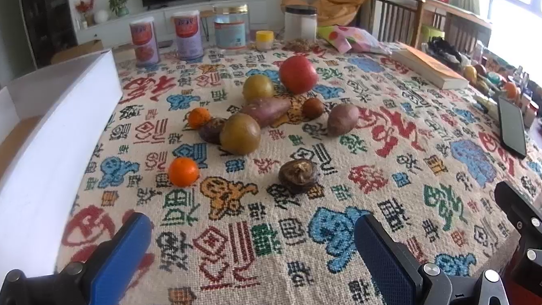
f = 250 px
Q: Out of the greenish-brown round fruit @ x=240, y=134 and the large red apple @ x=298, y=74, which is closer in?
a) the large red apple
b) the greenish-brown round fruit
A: b)
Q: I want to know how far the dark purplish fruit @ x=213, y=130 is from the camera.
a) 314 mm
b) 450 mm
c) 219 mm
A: a)
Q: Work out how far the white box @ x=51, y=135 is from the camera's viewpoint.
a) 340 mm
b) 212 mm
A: b)
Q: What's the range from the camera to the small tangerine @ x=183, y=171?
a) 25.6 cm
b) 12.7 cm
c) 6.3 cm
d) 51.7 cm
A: a)
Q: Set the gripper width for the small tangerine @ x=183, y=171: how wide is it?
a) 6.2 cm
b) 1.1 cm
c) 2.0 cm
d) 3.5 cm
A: d)
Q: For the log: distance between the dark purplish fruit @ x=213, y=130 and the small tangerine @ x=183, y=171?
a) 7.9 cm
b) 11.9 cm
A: a)
